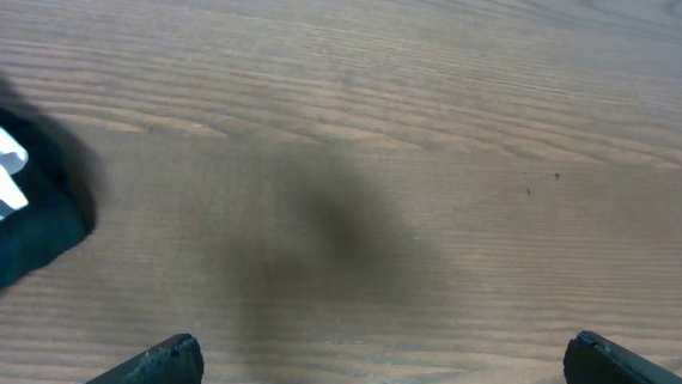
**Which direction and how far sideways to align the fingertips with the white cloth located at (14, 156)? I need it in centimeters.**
18.9 to the left

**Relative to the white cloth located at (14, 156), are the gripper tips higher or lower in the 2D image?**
lower

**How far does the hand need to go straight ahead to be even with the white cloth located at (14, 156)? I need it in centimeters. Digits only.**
11.8

